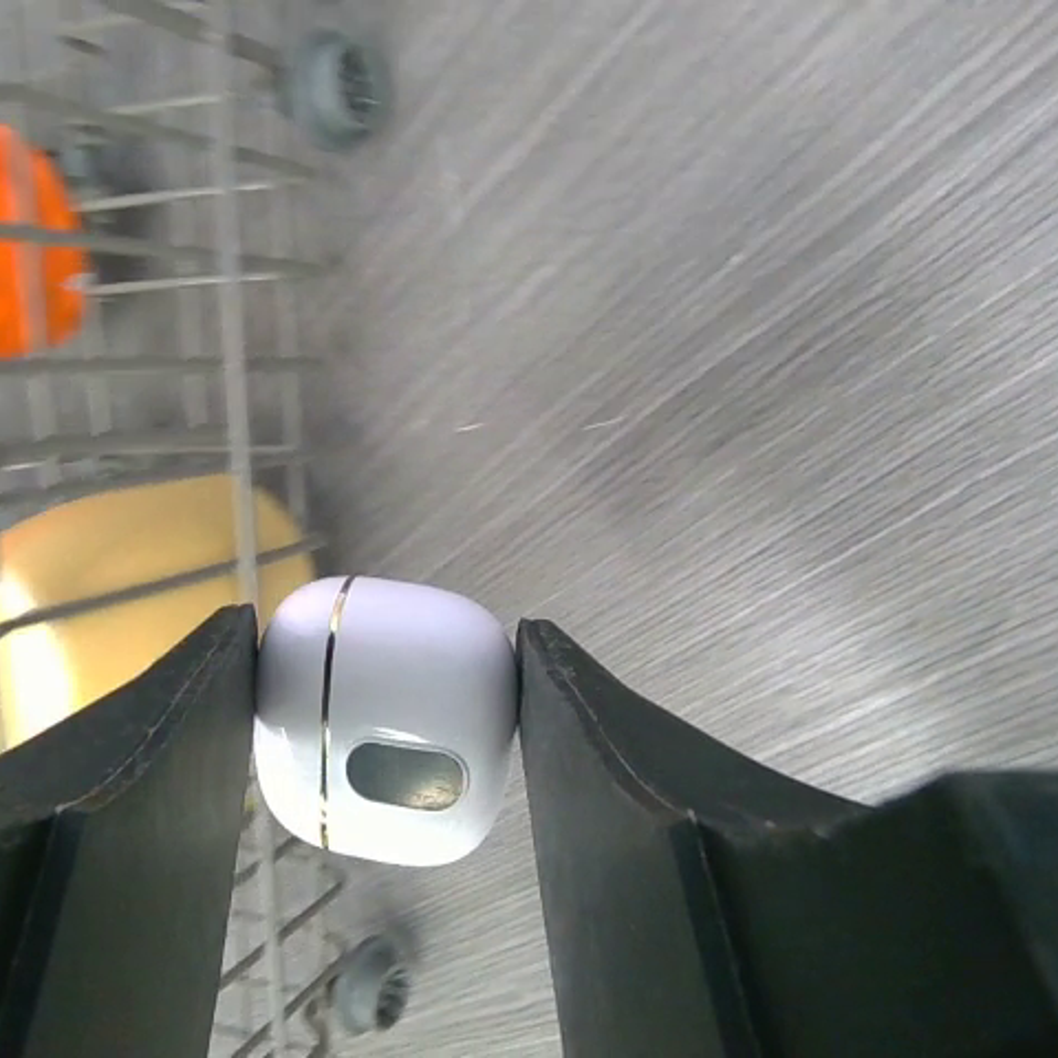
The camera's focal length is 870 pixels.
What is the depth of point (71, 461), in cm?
38.2
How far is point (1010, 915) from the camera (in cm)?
3.3
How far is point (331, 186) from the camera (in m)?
0.305
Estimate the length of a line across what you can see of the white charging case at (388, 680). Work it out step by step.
Real size ≈ 4.8 cm
Edges: (362, 856), (404, 582)
Size in pixels = sqrt((404 - 362)^2 + (856 - 582)^2) = 277 px
